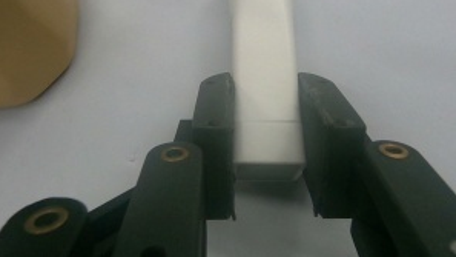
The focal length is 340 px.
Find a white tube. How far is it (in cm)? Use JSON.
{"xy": [269, 154], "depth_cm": 8.0}
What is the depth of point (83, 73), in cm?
12.1
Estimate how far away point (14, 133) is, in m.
0.110
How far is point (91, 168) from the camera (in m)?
0.104
